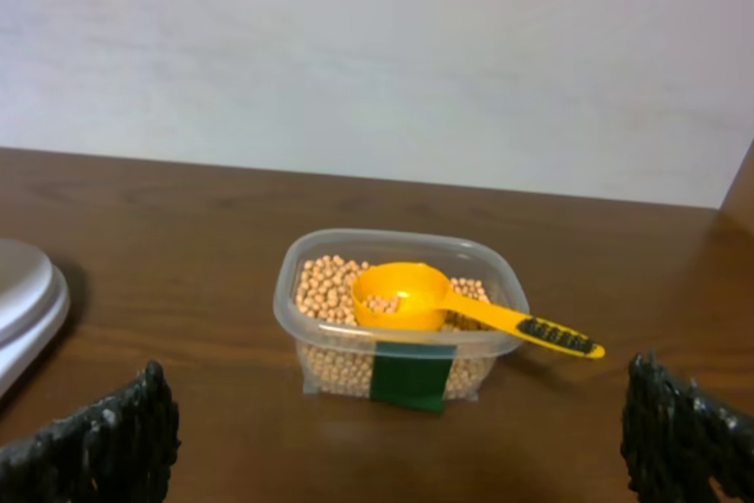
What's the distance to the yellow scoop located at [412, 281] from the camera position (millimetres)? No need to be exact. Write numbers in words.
Three hundred twenty-six millimetres.
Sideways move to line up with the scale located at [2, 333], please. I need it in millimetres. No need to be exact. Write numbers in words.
Left two hundred forty-one millimetres.
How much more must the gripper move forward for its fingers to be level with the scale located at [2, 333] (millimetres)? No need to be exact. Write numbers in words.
One hundred fifty-seven millimetres.
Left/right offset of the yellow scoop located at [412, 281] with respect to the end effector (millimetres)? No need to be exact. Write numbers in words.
Right fourteen millimetres.
